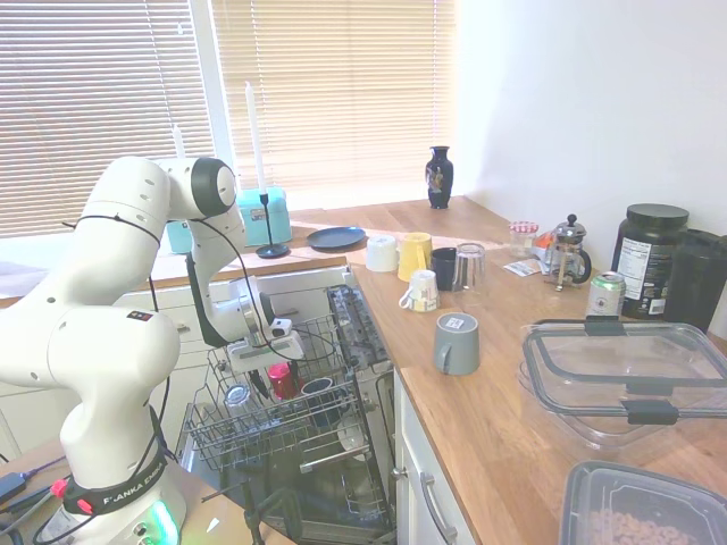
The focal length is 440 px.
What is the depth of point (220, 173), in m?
0.75
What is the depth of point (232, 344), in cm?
120.0
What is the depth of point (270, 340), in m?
1.17
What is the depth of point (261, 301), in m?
1.06
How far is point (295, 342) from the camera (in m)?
1.18
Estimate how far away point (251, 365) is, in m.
1.20
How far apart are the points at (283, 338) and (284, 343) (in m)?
0.02
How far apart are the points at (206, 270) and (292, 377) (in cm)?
42.5
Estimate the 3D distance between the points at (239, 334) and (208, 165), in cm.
45.4
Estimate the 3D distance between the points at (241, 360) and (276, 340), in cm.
12.1
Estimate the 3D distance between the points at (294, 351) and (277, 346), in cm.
4.7
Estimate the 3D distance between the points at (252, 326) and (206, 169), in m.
0.44
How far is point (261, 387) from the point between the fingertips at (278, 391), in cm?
4.8
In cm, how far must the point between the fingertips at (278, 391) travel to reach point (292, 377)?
6.6
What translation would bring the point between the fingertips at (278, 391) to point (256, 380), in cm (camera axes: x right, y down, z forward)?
-5.9, -3.3, -1.9
